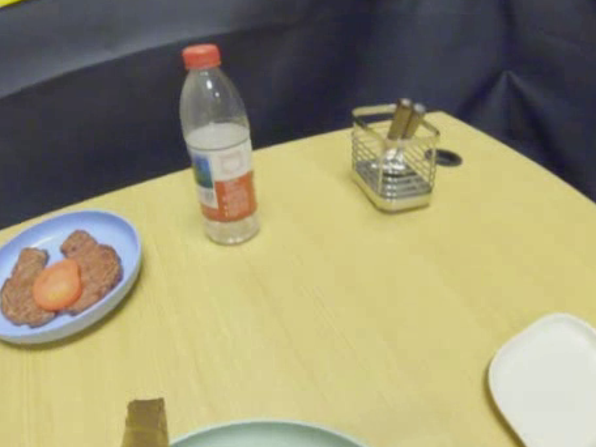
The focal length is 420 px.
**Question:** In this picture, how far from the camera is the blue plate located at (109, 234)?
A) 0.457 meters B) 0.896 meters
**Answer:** A

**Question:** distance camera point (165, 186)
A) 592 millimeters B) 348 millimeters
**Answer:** A

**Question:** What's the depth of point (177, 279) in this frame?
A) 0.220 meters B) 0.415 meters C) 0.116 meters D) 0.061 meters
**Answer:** B

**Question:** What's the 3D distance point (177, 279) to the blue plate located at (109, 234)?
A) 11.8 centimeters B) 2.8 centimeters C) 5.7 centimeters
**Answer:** A

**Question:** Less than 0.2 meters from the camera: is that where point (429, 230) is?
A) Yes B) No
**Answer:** B

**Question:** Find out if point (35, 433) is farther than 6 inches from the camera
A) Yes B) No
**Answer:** A

